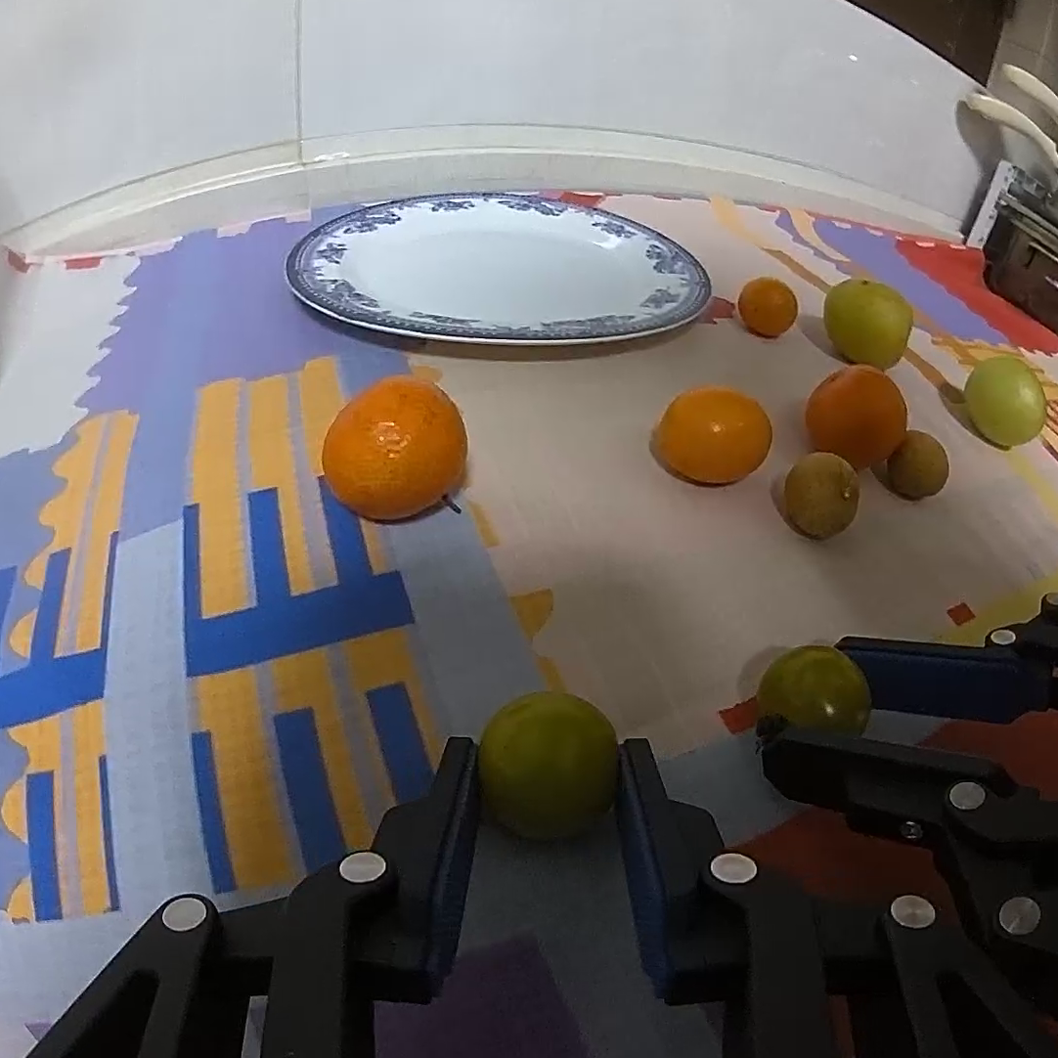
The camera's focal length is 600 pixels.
I'd like to know the width of the green fruit seen at (550, 757). (Unit: meters) Answer: approx. 0.026 m
Not the pixel distance, the real one: how far is the green fruit seen at (550, 757) from the patterned cloth seen at (261, 820), in meters? Answer: approx. 0.066 m
Find the distance between the patterned cloth seen at (261, 820) and the camera. (Unit: meters) Answer: approx. 0.114 m
